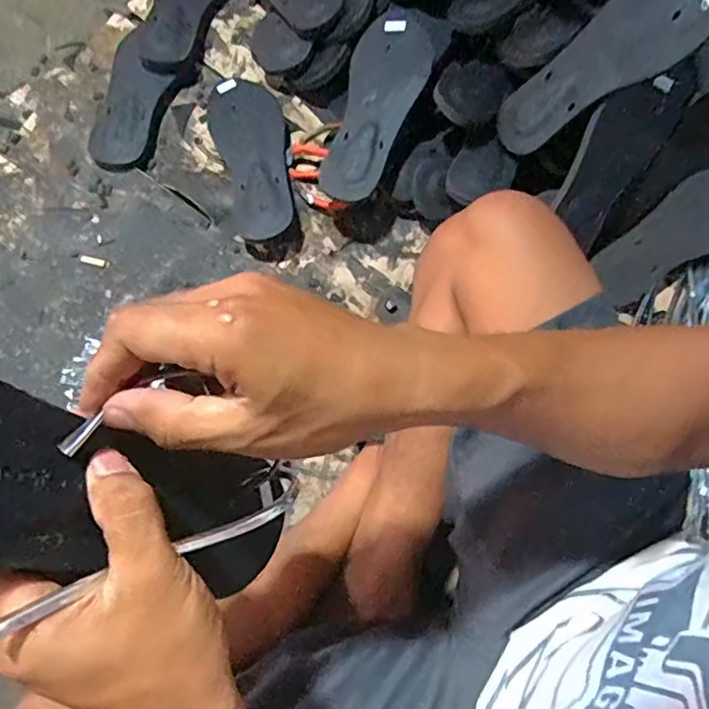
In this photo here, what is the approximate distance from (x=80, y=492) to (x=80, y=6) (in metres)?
0.791

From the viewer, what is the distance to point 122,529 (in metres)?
0.232

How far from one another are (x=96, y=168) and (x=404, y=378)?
0.621 m

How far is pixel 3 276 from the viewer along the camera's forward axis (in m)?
0.672

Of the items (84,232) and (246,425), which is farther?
(84,232)

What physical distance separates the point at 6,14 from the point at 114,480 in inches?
32.56

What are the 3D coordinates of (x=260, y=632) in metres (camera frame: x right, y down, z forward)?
(-0.074, 0.220, 0.455)

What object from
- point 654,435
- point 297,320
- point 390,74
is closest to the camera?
point 297,320

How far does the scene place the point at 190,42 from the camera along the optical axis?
29.41 inches

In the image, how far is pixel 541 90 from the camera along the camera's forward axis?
645 mm

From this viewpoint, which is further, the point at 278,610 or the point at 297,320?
the point at 278,610

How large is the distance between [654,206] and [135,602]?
0.725 metres

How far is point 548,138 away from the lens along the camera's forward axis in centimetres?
67.1

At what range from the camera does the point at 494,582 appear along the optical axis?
18.22 inches

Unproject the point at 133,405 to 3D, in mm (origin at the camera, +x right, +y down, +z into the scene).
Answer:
(-93, 22, 243)

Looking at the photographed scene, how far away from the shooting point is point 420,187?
0.695 meters

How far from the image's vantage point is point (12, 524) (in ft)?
0.729

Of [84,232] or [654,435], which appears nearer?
[654,435]

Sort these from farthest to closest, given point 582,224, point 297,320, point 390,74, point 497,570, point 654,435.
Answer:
point 582,224 → point 390,74 → point 497,570 → point 654,435 → point 297,320

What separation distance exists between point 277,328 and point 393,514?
0.333m

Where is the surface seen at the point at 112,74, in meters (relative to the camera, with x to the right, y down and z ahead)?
(-0.313, -0.362, 0.743)

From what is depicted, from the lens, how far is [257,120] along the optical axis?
71.7cm

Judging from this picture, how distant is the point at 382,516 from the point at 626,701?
265mm
